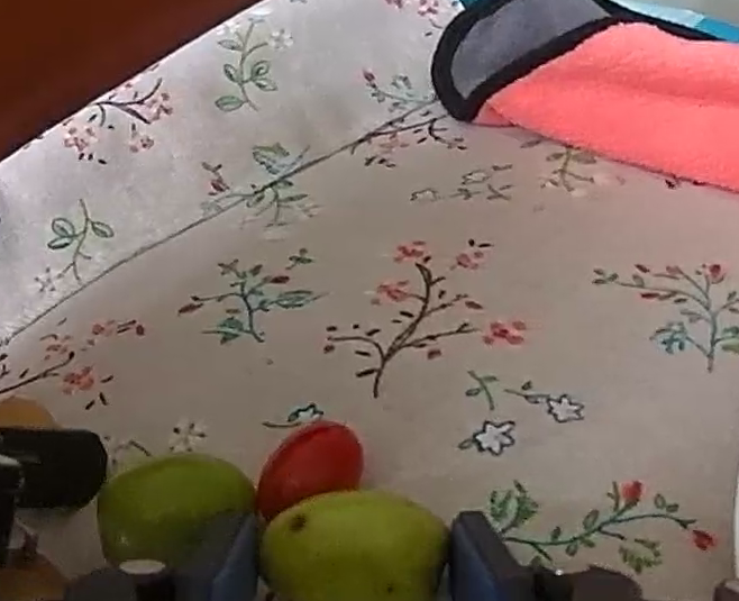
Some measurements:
(1) Is the point at 322,139 nearer than 10 cm to the camera or not?
Solution: nope
(2) Say the depth of the point at 599,586. Use centimeters. Digits only.
Solution: 9.0
(3) How far does the point at 128,473 lie from the point of view of this shot? Use centimeters. Digits only.
Solution: 17.6
(4) Estimate the distance between the camera and the point at 675,343. Use centimeters. Digits only.
Solution: 20.7
(5) Estimate the distance between the camera and the point at 683,244. Use centimeters. Digits only.
Solution: 23.7
(6) How far does the camera sit from the point at 84,91? Use centimeters. Digits only.
Solution: 30.4
